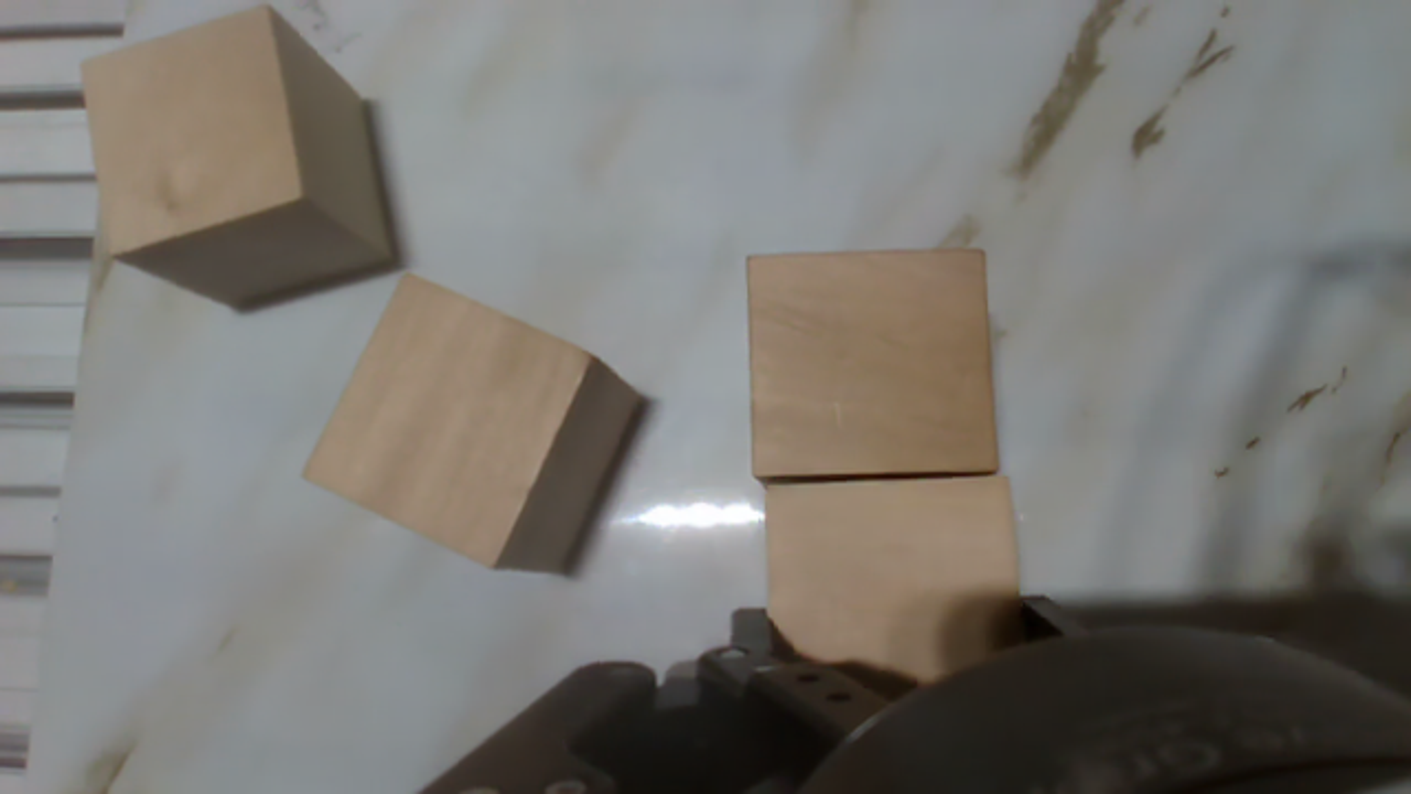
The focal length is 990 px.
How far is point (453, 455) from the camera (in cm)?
21.2
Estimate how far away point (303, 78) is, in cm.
24.4
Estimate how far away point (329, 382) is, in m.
0.270
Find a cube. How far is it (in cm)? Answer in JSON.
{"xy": [228, 120], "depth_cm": 23.0}
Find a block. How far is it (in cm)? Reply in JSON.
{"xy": [481, 415], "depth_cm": 21.3}
